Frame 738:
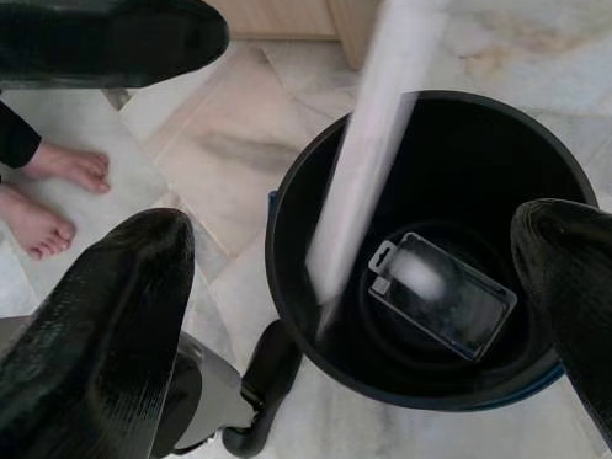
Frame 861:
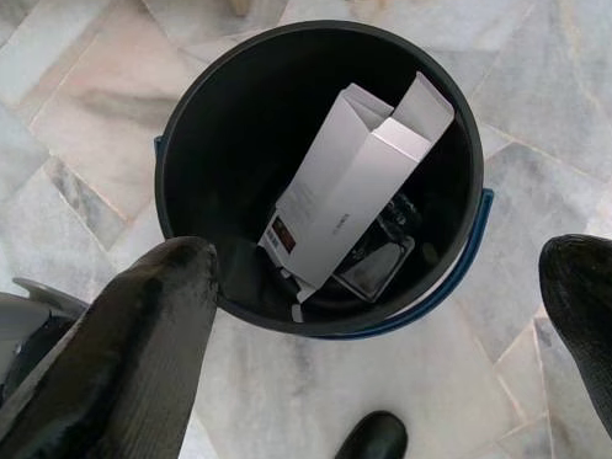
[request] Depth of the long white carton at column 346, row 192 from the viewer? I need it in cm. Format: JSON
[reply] {"answer_cm": 54}
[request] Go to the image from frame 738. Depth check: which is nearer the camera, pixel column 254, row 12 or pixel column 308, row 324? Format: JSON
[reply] {"answer": "pixel column 308, row 324"}
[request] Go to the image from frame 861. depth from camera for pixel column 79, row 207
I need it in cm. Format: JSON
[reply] {"answer_cm": 79}
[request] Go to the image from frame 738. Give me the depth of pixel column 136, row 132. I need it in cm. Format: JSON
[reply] {"answer_cm": 95}
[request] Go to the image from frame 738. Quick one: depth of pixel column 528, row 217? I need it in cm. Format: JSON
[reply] {"answer_cm": 9}
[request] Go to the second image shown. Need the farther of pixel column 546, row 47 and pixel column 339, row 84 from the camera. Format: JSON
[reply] {"answer": "pixel column 546, row 47"}
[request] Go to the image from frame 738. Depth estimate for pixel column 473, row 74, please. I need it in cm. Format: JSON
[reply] {"answer_cm": 78}
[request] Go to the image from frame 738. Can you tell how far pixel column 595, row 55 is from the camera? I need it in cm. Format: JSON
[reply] {"answer_cm": 73}
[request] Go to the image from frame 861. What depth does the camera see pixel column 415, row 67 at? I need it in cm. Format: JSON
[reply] {"answer_cm": 46}
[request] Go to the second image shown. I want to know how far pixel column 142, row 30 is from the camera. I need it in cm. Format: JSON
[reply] {"answer_cm": 84}
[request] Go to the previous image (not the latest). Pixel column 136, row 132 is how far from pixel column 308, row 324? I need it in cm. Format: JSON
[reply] {"answer_cm": 61}
